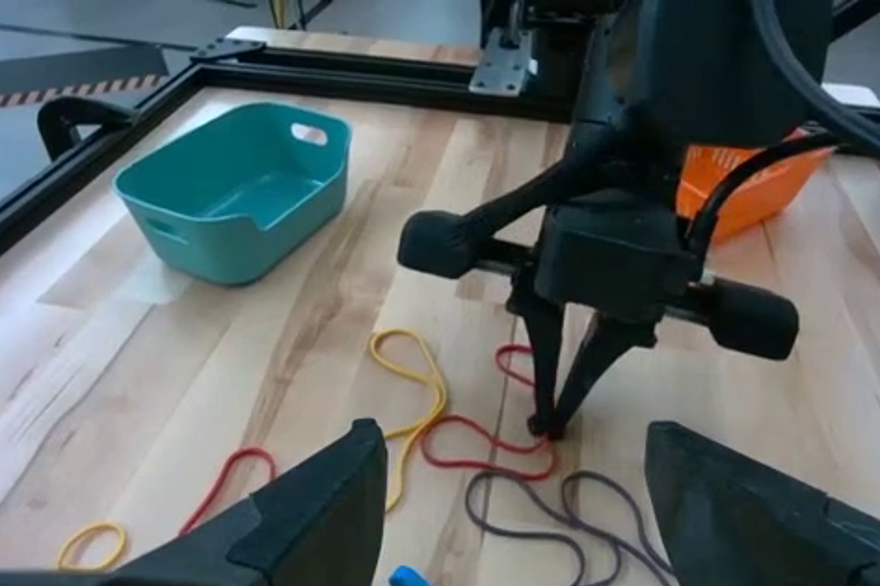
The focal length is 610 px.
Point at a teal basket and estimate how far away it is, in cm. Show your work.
Position in the image: (239, 188)
Opposite edges: (151, 247), (348, 131)
Span in pixels = √((348 − 151)² + (247 − 131)²) = 229 px
Real span ≈ 16.4 cm
Distance from the camera = focal length × real span / span in pixels = 610 × 16.4 / 229 = 43.7 cm
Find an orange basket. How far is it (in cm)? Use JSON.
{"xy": [771, 188], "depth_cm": 44.0}
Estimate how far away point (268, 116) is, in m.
0.474
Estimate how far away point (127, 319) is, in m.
0.376
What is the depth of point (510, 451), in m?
0.317
